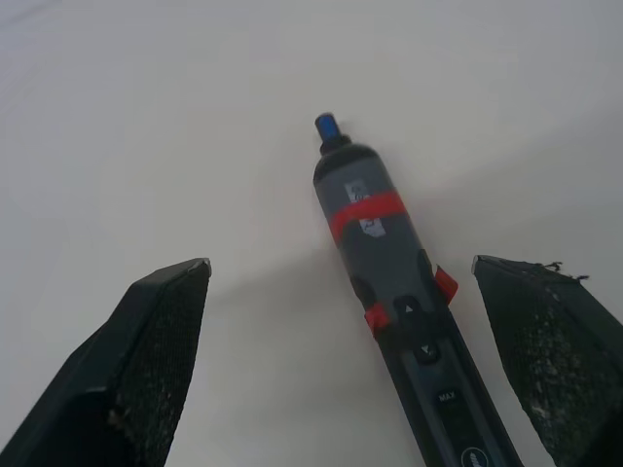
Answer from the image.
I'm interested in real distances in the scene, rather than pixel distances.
Measured point to point, the spot at pixel (503, 337) and the spot at pixel (287, 263) are 10.4 cm apart.
Of the spot at pixel (348, 193) and the spot at pixel (503, 337), nearest the camera position is the spot at pixel (503, 337).
The camera is separated from the spot at pixel (60, 391) by 5.5 cm.
Between the spot at pixel (287, 263) and the spot at pixel (538, 343), the nearer to the camera turns out to be the spot at pixel (538, 343).
